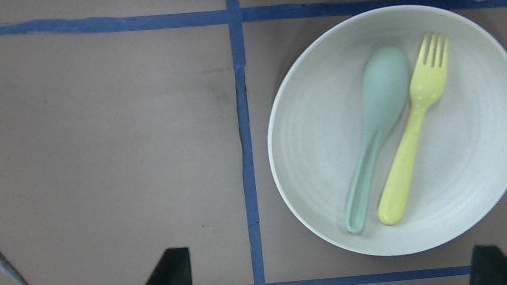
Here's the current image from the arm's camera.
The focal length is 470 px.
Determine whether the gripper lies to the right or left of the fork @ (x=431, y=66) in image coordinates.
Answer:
left
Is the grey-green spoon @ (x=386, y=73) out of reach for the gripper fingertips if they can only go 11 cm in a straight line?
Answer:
yes
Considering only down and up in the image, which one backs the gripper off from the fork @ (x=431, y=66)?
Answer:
down
